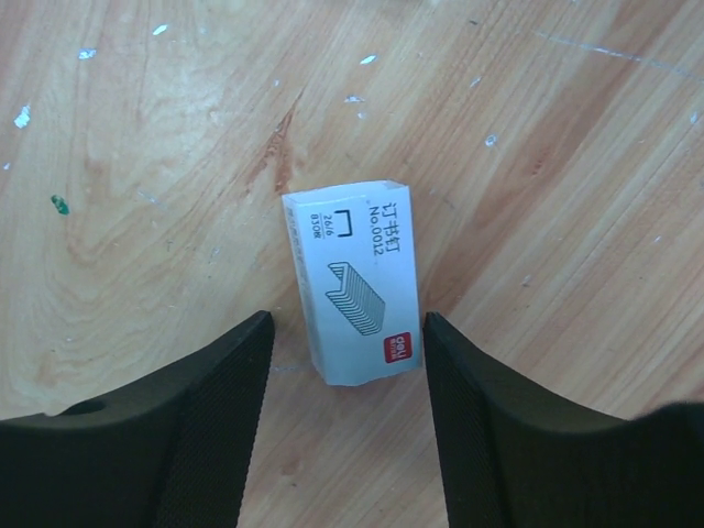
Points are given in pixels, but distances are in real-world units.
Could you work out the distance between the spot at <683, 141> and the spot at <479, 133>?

5.9 centimeters

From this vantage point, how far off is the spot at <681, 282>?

14.6 centimeters

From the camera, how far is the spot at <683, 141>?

13.0 centimeters

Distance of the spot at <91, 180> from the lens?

13.8 centimeters

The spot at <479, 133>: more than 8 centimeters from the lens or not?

Yes

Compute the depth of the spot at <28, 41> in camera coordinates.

12.5 centimeters

